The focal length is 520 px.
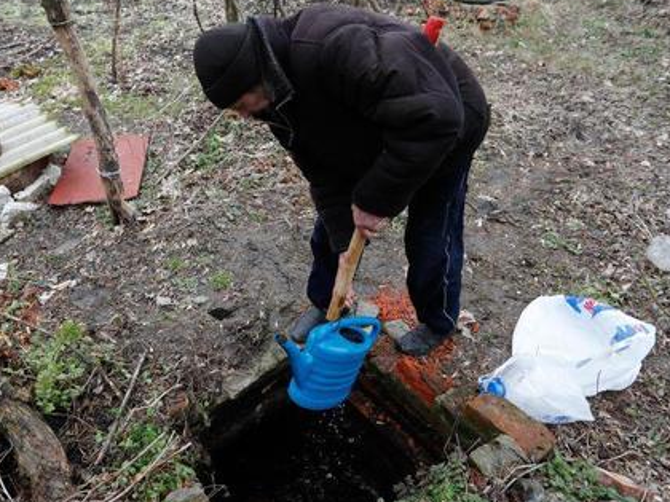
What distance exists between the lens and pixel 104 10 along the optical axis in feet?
22.9

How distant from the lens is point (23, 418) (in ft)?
7.12

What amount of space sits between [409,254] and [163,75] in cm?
399

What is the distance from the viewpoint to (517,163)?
442 centimetres

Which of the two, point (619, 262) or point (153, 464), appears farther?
point (619, 262)

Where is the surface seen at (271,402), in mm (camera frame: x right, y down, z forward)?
(-372, 873, 3025)

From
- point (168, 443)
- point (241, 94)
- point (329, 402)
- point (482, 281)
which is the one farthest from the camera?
point (482, 281)

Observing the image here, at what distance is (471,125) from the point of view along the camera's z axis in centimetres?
220

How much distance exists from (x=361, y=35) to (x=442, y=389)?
1.78 metres

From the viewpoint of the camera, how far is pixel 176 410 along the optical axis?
244 centimetres

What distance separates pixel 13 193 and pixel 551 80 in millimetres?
5183

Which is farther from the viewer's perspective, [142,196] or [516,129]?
[516,129]

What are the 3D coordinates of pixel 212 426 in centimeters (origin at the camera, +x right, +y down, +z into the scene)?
(-64, 91, 269)

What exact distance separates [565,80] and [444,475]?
4654 millimetres

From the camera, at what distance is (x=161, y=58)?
568cm

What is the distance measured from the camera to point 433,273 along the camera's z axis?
2.59m

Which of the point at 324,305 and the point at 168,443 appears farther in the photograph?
the point at 324,305

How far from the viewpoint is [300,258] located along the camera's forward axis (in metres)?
3.42

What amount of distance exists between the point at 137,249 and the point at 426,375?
77.9 inches

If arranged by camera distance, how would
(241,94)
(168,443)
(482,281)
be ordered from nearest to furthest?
(241,94)
(168,443)
(482,281)

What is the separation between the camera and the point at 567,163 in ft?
14.6

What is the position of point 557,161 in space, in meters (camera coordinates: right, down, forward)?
(1.77, -0.73, 4.45)

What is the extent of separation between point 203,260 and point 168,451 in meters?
1.37
